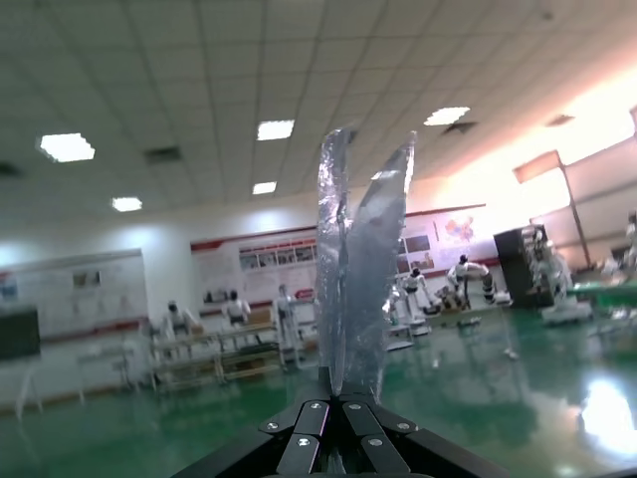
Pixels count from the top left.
depth margin the point at x=594, y=92 over the point at x=91, y=436 ... 2.0 meters
point-to-point distance the point at x=143, y=376–the point at x=17, y=176 ... 3.9 meters
nearer item, the point at x=143, y=376 vs the point at x=208, y=63 ... The point at x=208, y=63
the point at x=482, y=203 / the point at x=208, y=63 distance ... 7.0 meters
distance camera to the point at x=17, y=176 ... 5.7 meters
range to the point at x=73, y=14 ... 3.3 meters
the point at x=482, y=203 camera depth ... 9.0 meters
estimated 3D distance, the point at x=91, y=436 to the point at x=594, y=92 ... 8.9 meters
